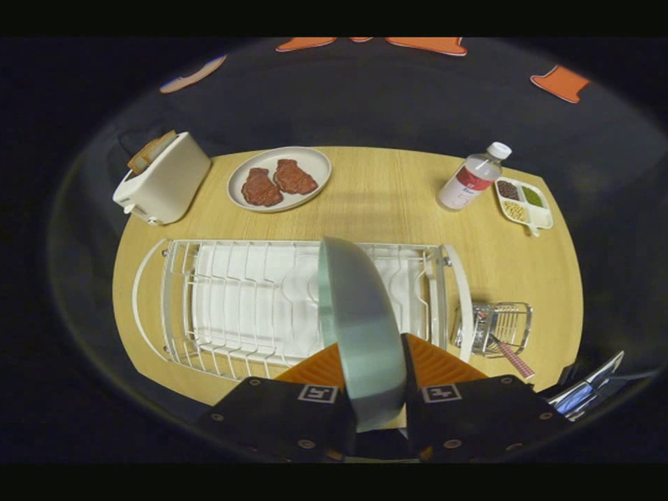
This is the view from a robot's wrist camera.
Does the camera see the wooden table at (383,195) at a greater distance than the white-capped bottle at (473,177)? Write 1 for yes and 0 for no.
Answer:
1
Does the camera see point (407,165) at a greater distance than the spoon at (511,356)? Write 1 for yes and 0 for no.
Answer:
1
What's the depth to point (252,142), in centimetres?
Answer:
about 47.4 centimetres
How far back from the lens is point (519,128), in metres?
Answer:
about 0.319 metres
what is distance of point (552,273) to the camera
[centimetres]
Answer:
about 31.7 centimetres
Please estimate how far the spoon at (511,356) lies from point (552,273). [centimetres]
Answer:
about 28.1 centimetres
